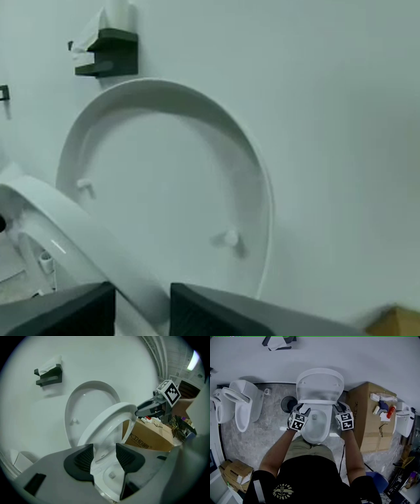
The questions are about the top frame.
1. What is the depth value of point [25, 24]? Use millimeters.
Somewhere near 544 mm.
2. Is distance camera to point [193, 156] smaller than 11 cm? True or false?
false
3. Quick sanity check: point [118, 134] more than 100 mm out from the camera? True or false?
true
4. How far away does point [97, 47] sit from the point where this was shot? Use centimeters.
Close to 36.7 cm.
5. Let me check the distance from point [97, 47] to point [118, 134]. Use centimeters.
27.7 cm
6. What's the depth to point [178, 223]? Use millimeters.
Looks like 263 mm.
